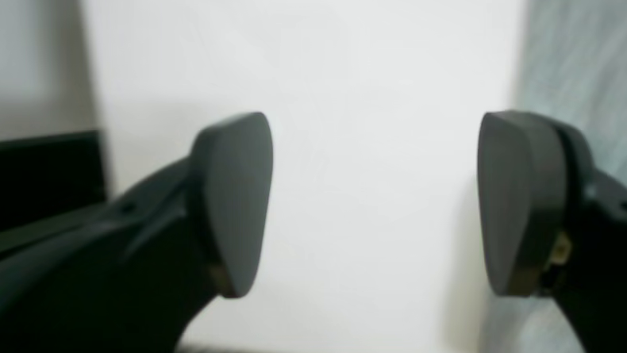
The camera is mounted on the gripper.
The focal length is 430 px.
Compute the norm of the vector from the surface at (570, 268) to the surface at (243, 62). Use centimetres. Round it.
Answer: Approximately 21 centimetres.
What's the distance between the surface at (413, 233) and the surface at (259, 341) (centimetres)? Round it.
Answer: About 13 centimetres.
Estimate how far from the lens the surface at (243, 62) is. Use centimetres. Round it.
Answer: 25 centimetres, roughly.
